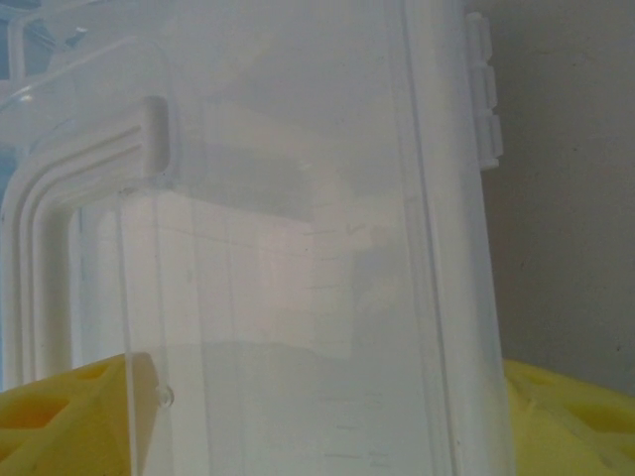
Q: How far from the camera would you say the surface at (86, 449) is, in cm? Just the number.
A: 6.2
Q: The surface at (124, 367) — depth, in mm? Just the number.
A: 85
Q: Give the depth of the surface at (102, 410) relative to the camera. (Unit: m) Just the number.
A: 0.069
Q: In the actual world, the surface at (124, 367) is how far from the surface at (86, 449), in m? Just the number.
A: 0.024
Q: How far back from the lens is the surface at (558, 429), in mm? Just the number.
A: 62
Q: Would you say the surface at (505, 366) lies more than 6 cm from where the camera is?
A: Yes.
